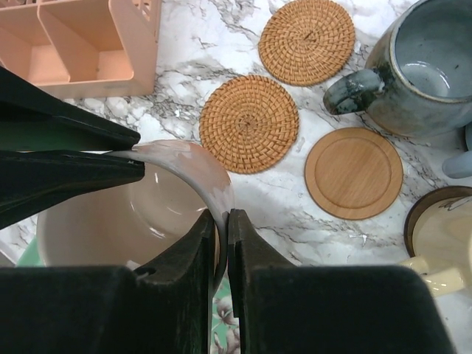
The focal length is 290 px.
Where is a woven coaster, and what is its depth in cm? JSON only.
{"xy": [249, 116], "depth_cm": 31.0}
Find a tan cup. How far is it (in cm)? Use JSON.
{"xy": [441, 236], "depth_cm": 20.5}
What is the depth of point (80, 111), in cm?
10.0
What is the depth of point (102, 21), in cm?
30.7
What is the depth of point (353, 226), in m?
0.278
